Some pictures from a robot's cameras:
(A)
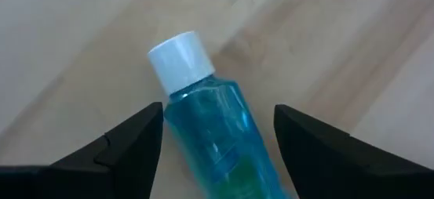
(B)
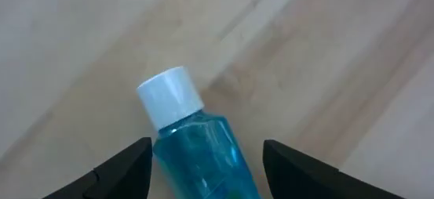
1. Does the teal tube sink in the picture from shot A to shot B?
Yes
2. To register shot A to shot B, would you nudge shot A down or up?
Down
